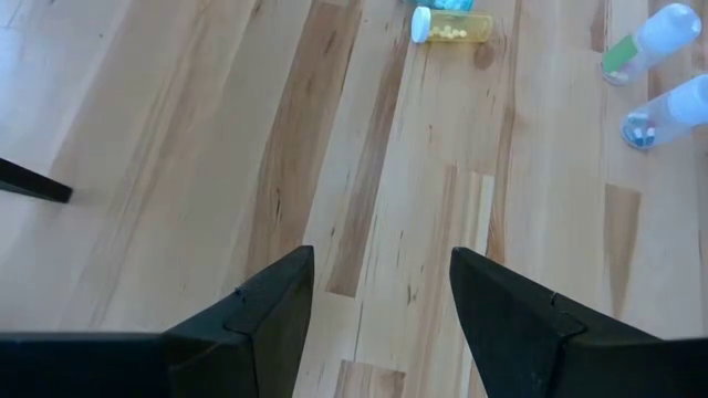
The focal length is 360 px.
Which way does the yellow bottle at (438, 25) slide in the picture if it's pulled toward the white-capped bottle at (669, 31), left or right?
right
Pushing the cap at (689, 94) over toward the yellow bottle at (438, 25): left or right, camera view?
left
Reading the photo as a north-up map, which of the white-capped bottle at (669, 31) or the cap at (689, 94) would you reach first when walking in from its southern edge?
the cap
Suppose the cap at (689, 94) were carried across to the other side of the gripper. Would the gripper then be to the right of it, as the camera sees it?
yes
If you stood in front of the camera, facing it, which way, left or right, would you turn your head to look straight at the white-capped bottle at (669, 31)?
left
